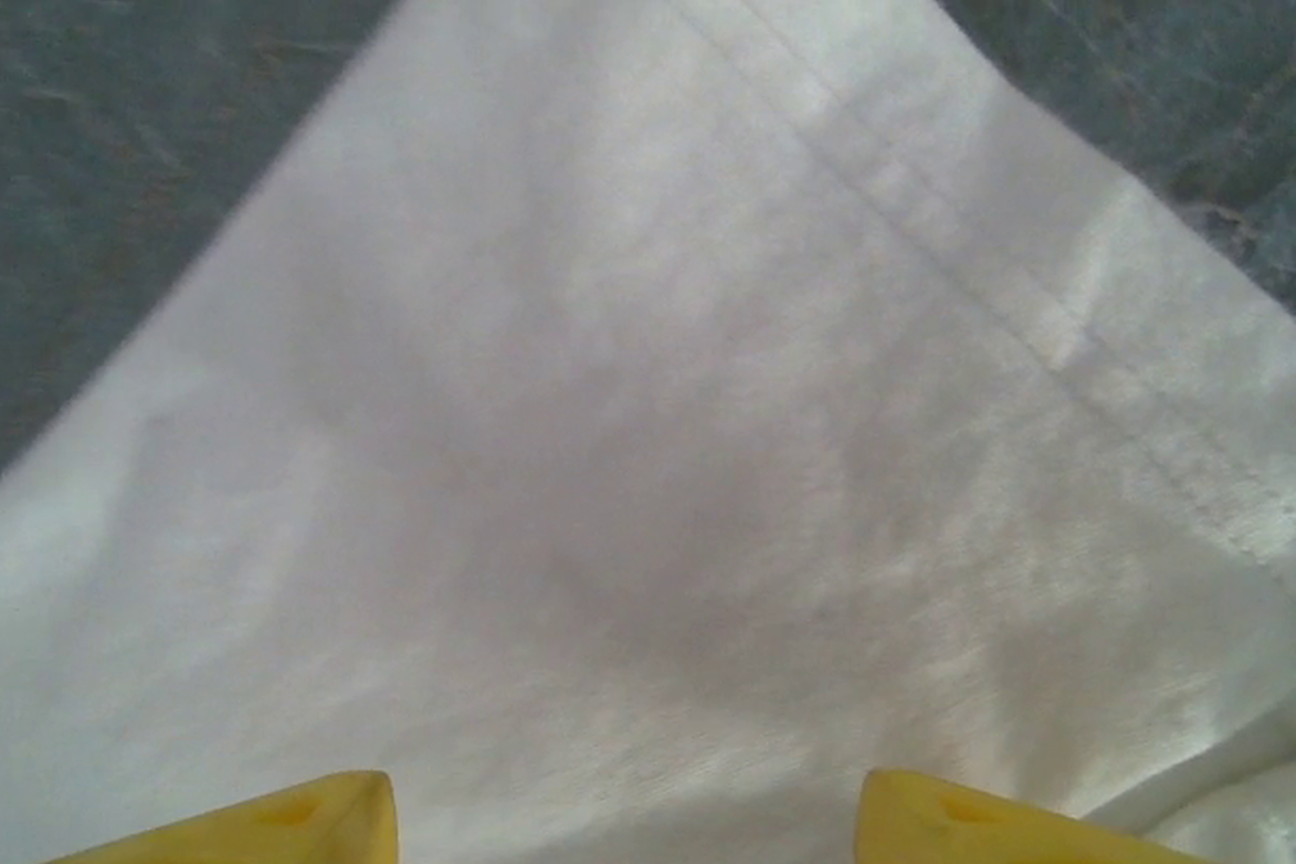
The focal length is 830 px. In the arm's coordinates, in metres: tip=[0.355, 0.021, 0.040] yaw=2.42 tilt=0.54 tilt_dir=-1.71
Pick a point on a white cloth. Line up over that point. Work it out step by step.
White cloth: at (684, 416)
Where the gripper would land: (679, 747)
Error right in the image ≈ 0.001 m
Error up in the image ≈ 0.046 m
Image right, in the arm's axes = (cos(yaw), sin(yaw)) = (cos(2.42), sin(2.42)) = (-0.751, 0.661)
Image up, in the arm's axes = (-sin(yaw), cos(yaw)) = (-0.661, -0.751)
Move = error right × image right + error up × image up = 0.001 × (-0.751, 0.661) + 0.046 × (-0.661, -0.751) = (-0.031, -0.034) m
Goal = tip + move = (0.355, 0.021) + (-0.031, -0.034) = (0.324, -0.013) m
Length of the move = √((-0.031)² + (-0.034)²) = 0.046 m
Lined up before the move (within 0.02 m)? 0.046 ≥ 0.02, so no
